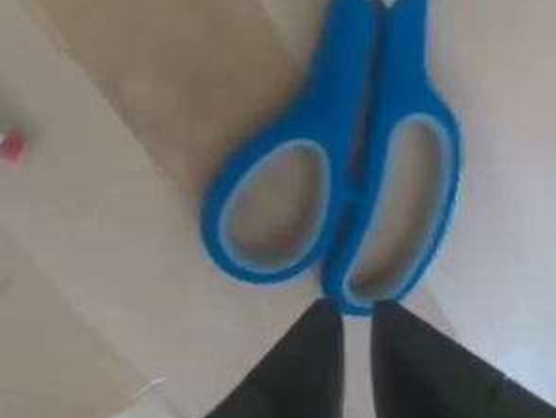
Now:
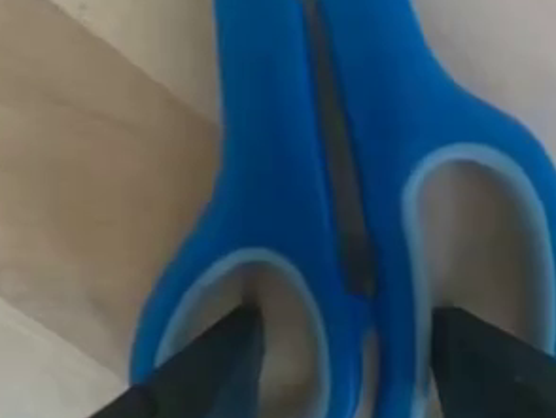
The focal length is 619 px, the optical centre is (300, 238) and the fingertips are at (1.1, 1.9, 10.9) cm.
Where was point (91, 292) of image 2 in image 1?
[186, 137]
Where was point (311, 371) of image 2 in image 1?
[301, 218]
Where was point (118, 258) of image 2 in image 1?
[210, 118]
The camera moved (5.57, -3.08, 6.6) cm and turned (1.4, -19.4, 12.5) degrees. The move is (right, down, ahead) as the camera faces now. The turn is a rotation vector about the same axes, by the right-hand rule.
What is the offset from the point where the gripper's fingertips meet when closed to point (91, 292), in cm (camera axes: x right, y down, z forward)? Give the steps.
Match in image 1: (186, 137)
Lens distortion: small
Corrected for the turn = (186, 137) rotated by (-1.4, 19.4, -12.5) degrees = (379, 157)
Shift in x = 379 − 91 = 288 px
Pixels from centre = 379 − 300 = 79 px
Depth = (focal length × move right − pixels from centre × move ahead) / shift = (619 × 5.57 − 79 × 6.6) / 288 = (3447.83 − 521.4) / 288 = 2926.43 / 288 = 10.2 cm
Right of the camera = (x − centre x) × depth / focal length = (91 − 300) × 10.2 / 619 = -3.4 cm
Down from the camera = (y − centre y) × depth / focal length = (292 − 238) × 10.2 / 619 = 0.9 cm
Offset = (right, down, depth) − fingertips = (-3.4, 0.9, 10.2) − (1.1, 1.9, 10.9) = (-4.5, -1.0, -0.7) cm
Between the fingers? maybe
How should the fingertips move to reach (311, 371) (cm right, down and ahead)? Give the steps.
Match in image 1: (301, 218)
Lens distortion: small
Corrected for the turn = (301, 218) rotated by (-1.4, 19.4, -12.5) degrees = (514, 209)
Shift in x = 514 − 311 = 203 px
Pixels from centre = 514 − 300 = 214 px
Depth = (focal length × move right − pixels from centre × move ahead) / shift = (619 × 5.57 − 214 × 6.6) / 203 = (3447.83 − 1412.4) / 203 = 2035.43 / 203 = 10.0 cm
Right of the camera = (x − centre x) × depth / focal length = (311 − 300) × 10.0 / 619 = 0.2 cm
Down from the camera = (y − centre y) × depth / focal length = (371 − 238) × 10.0 / 619 = 2.1 cm
Offset = (right, down, depth) − fingertips = (0.2, 2.1, 10.0) − (1.1, 1.9, 10.9) = (-0.9, 0.2, -0.9) cm
Between the fingers? yes
